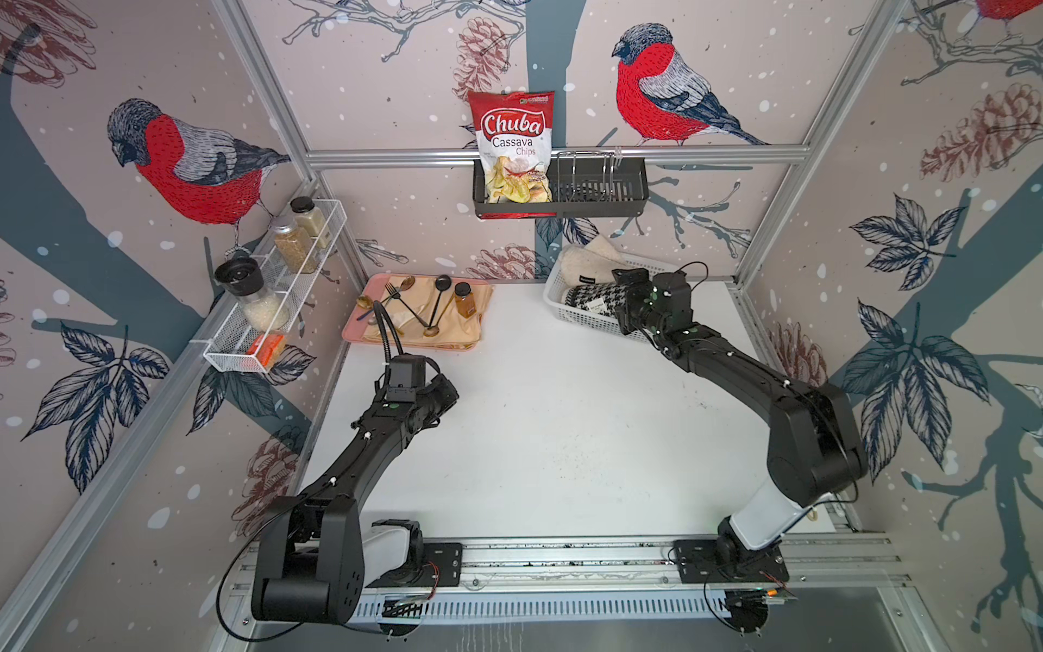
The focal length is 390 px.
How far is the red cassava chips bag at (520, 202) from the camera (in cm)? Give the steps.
Edges: (487, 202), (552, 201)
Physical size ~ 14.9 cm
Size in pixels = sqrt((552 - 487)**2 + (202 - 201)**2) = 65 px
Distance from the camera = focal length * physical size / size in pixels = 390 * 14.9 / 65 = 89.4 cm
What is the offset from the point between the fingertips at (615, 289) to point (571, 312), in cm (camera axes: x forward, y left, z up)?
14.9, 8.6, -5.2
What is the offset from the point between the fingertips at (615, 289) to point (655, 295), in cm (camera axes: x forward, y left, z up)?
-19.6, -3.0, -2.3
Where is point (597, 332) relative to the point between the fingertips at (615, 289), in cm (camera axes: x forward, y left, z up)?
17.6, 1.4, -10.6
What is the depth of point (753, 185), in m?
1.063
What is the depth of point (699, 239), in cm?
119.6
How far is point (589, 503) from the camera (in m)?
0.830
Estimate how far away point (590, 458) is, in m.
0.879
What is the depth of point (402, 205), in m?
1.093
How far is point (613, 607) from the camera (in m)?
0.707
